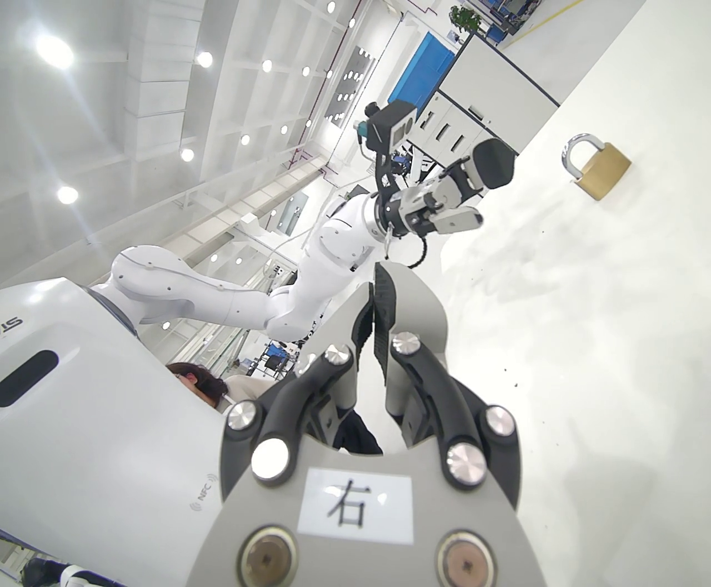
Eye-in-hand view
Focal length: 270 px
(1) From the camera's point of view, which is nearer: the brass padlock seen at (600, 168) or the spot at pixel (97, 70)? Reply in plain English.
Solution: Of the brass padlock seen at (600, 168) and the spot at pixel (97, 70), the camera is closer to the brass padlock seen at (600, 168).
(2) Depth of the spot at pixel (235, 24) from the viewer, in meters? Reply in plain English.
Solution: The range from the camera to the spot at pixel (235, 24) is 3.22 meters.
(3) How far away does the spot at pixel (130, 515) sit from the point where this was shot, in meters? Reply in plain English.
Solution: The distance between the camera and the spot at pixel (130, 515) comes out to 0.24 meters.
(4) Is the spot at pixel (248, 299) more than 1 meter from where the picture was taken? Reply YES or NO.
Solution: NO
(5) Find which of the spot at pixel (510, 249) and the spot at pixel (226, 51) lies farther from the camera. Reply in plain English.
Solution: When the spot at pixel (510, 249) and the spot at pixel (226, 51) are compared by camera distance, the farther is the spot at pixel (226, 51).
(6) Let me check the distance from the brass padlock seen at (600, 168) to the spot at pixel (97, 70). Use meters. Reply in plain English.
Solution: From the brass padlock seen at (600, 168) to the spot at pixel (97, 70) it is 4.00 meters.
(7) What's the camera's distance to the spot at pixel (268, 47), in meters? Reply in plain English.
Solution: The distance from the camera to the spot at pixel (268, 47) is 3.93 meters.
